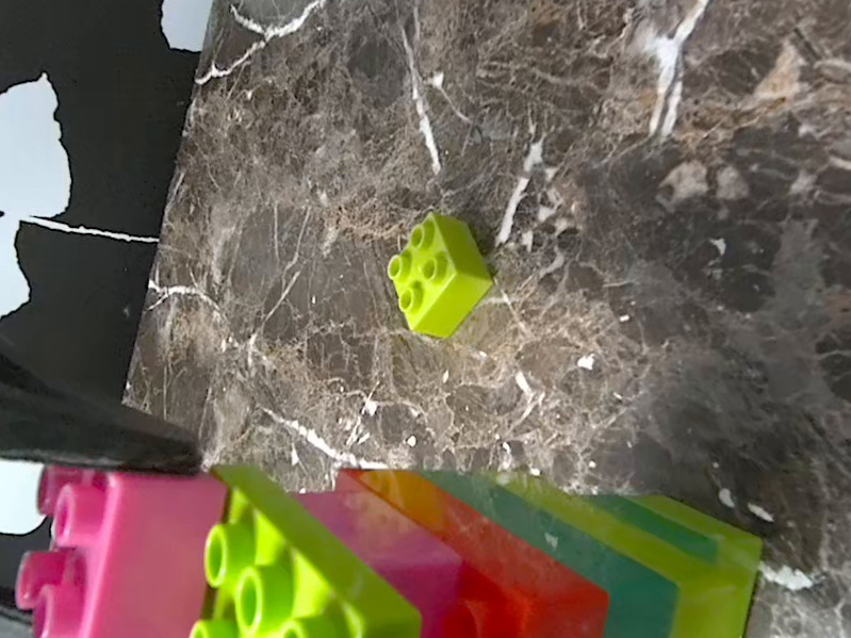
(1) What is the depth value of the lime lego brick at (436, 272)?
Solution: Approx. 262 millimetres.
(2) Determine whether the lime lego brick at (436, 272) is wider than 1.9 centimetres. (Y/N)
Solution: Y.
